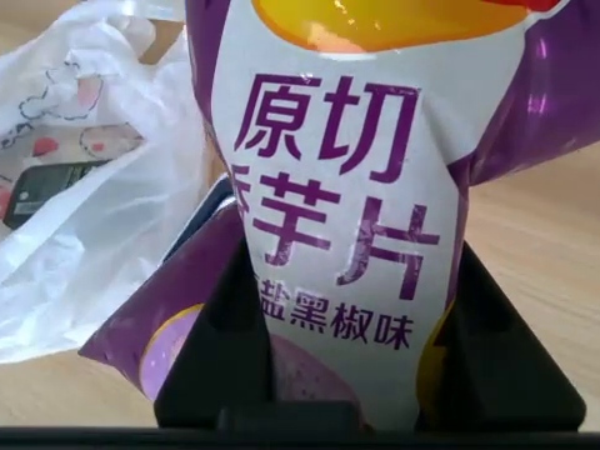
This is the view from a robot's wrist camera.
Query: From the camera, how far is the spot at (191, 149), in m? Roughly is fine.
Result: 0.30
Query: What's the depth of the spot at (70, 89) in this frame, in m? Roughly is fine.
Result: 0.42
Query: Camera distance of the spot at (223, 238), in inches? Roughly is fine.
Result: 5
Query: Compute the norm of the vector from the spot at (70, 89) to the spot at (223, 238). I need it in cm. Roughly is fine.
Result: 39
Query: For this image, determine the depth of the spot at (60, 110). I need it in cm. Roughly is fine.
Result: 42
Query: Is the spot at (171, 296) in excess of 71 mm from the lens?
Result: Yes
